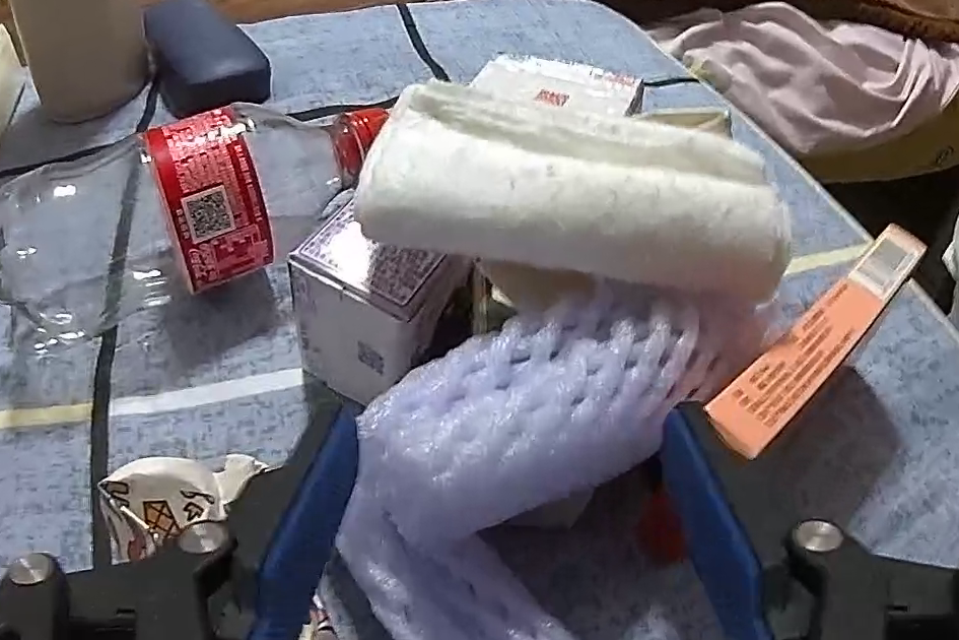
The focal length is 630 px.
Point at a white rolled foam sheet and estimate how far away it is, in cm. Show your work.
Position in the image: (572, 190)
Endpoints: (368, 156), (789, 223)
Size in pixels = √((789 − 368)² + (223 − 156)²) = 426 px
Real size ≈ 10.0 cm
Depth = focal length × real size ÷ size in pixels = 630 × 10.0 ÷ 426 = 14.8 cm
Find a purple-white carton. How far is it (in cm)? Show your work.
Position in the image: (367, 302)
Endpoints: (290, 258), (429, 345)
Size in pixels = √((429 − 290)² + (345 − 258)²) = 164 px
Real size ≈ 4.2 cm
Depth = focal length × real size ÷ size in pixels = 630 × 4.2 ÷ 164 = 16.1 cm
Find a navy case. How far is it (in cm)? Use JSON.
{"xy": [205, 53], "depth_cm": 29.9}
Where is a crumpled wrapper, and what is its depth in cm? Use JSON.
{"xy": [164, 505], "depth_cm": 12.3}
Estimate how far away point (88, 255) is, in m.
0.203
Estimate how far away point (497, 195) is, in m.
0.137
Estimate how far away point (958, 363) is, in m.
0.209
